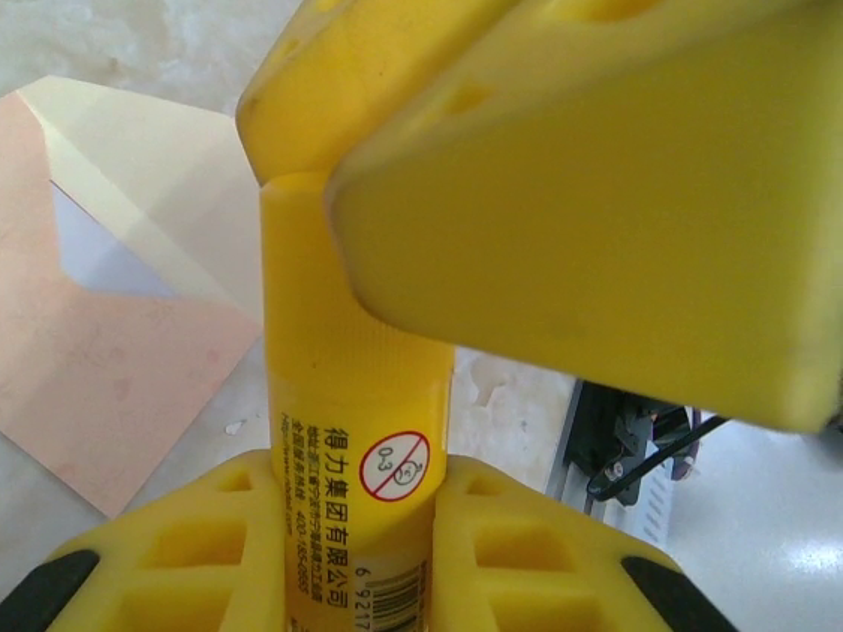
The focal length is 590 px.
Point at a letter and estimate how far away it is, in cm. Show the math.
Pixel: (102, 255)
Opposite edges: (77, 281), (115, 239)
Span in pixels = √((115 − 77)² + (281 − 239)²) = 57 px
True span ≈ 2.6 cm
Depth = focal length × true span ÷ span in pixels = 590 × 2.6 ÷ 57 = 26.9 cm
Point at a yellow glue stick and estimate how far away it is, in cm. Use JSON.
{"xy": [349, 363], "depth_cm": 7.2}
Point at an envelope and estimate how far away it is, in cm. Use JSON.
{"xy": [20, 288], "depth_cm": 24.2}
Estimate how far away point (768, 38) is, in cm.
3.3
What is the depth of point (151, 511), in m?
0.07
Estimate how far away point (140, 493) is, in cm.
24.4
